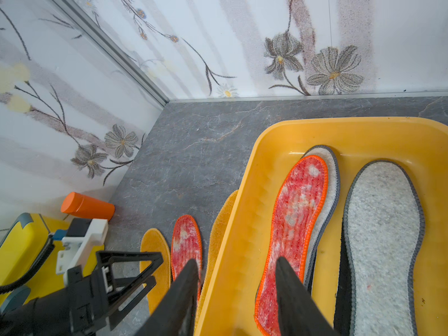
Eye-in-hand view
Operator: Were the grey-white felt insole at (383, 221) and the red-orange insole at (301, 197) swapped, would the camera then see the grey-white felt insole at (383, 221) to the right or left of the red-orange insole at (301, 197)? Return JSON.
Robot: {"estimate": "left"}
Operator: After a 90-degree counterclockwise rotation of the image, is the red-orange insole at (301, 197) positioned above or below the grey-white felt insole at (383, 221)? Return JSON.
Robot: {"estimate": "below"}
